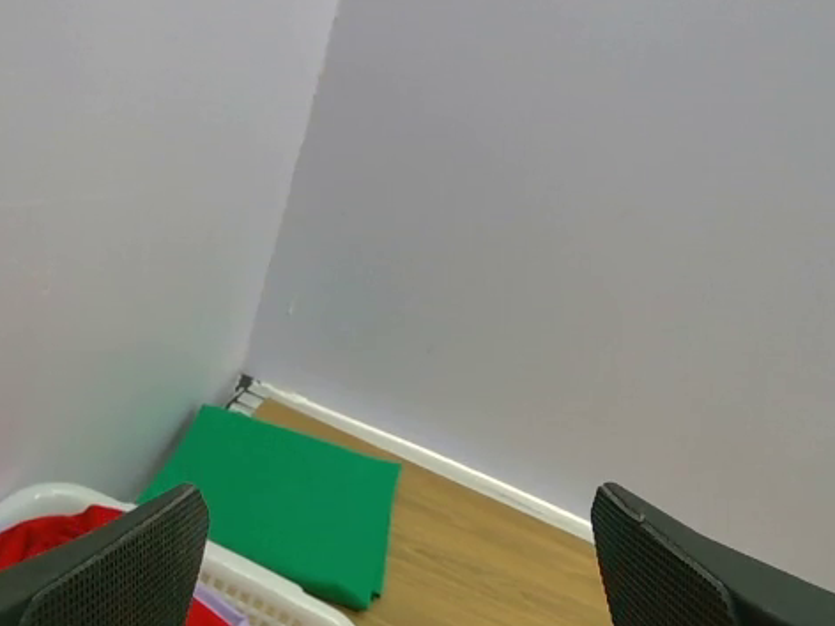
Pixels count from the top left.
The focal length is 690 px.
the red cloth at (32, 538) L-R distance from jaws: left by 241mm
the red cloth at (32, 538) forward separation from the jaw tips along the gripper's axis: 133mm
